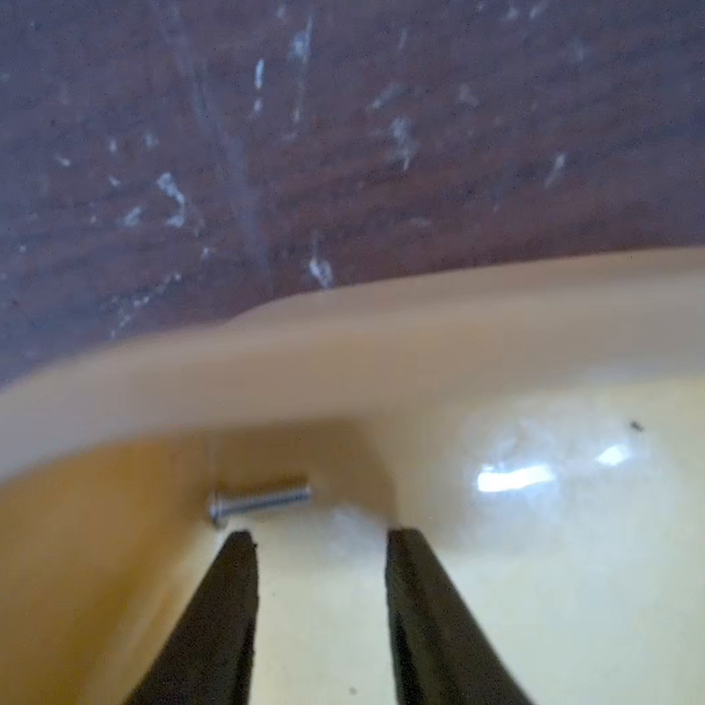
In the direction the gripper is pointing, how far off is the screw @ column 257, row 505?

approximately 0.011 m

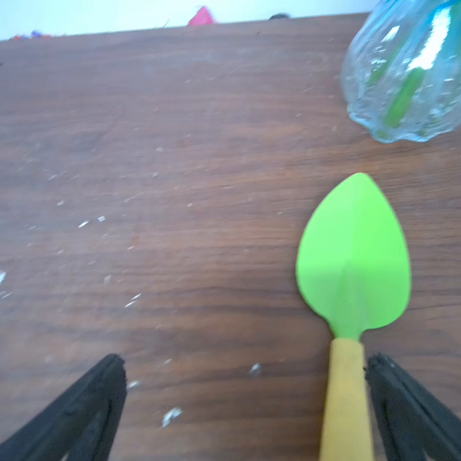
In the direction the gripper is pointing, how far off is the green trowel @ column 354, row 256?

approximately 0.090 m

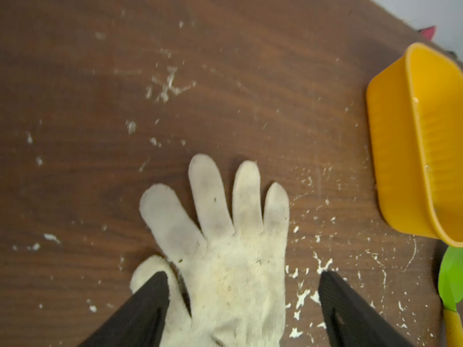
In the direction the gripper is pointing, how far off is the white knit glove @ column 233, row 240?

approximately 0.069 m

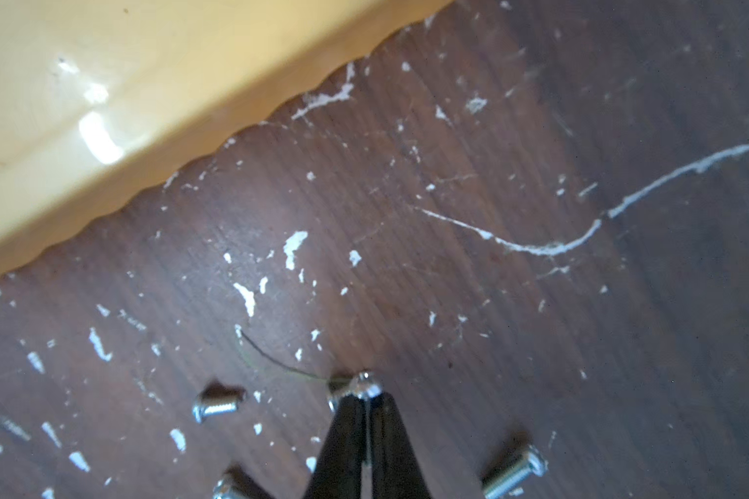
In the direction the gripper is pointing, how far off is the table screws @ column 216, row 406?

approximately 0.011 m

